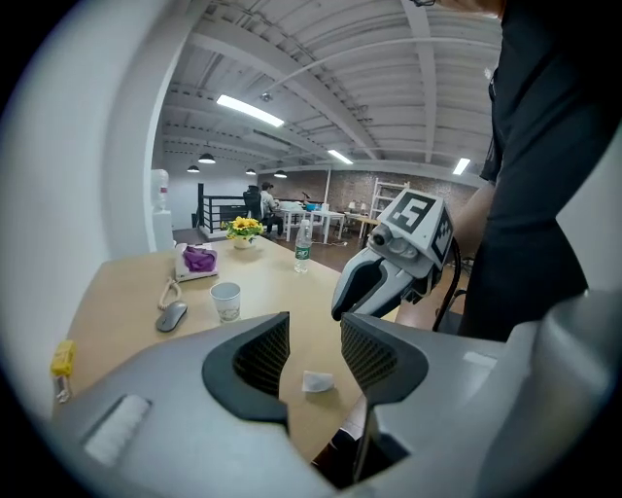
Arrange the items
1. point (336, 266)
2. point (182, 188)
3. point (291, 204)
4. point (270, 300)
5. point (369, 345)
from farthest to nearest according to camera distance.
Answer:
point (182, 188) → point (291, 204) → point (336, 266) → point (270, 300) → point (369, 345)

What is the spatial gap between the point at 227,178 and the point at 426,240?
639.1 cm

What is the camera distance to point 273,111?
255.7 centimetres

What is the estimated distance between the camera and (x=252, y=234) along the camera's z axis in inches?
30.40

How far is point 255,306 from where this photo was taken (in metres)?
0.402

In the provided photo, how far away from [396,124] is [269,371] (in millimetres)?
3880

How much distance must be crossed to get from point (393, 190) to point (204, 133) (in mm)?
6141

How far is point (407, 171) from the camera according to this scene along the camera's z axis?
3.773 m

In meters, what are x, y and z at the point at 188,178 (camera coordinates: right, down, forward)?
(-4.469, -2.443, 4.083)

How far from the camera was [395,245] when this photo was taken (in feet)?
0.556

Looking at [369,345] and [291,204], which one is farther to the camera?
[291,204]

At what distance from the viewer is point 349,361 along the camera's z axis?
8.1cm

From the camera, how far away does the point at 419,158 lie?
3367 millimetres

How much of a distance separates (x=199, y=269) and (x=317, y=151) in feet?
16.633

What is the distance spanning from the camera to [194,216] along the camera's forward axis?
4.090 metres

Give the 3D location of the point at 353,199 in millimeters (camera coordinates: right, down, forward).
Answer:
(1442, -1627, 4922)

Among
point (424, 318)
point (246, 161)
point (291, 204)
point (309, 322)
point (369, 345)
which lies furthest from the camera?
point (246, 161)

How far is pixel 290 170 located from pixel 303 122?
252.5cm

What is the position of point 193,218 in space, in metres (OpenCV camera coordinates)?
(-3.966, -0.935, 4.111)

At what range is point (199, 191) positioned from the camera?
3310 millimetres

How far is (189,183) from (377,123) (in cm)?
610.5

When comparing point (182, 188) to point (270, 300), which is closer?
point (270, 300)
